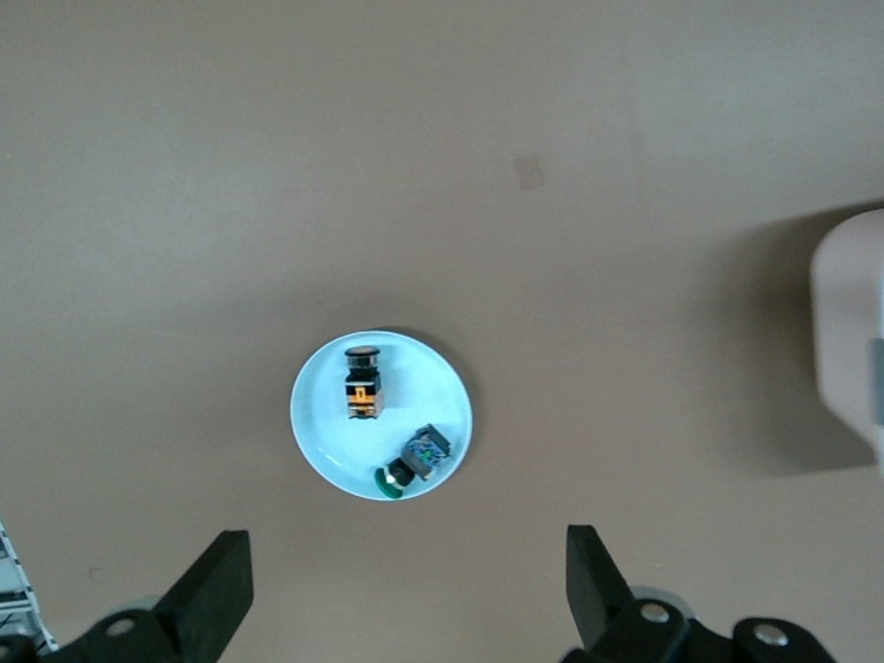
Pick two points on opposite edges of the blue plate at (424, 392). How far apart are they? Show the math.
Actual size ~ 18.5 cm
Edge pixels: (292, 416), (471, 416)
Apparent size = 471 - 292 = 179 px
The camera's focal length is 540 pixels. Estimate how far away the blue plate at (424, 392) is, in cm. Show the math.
Depth = focal length * actual size / apparent size = 540 * 18.5 / 179 = 55.8 cm
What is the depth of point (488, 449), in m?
0.559
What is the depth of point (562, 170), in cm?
48.1
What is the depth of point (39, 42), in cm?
49.7
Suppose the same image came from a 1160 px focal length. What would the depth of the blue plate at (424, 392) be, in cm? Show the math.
Depth = focal length * actual size / apparent size = 1160 * 18.5 / 179 = 119.9 cm
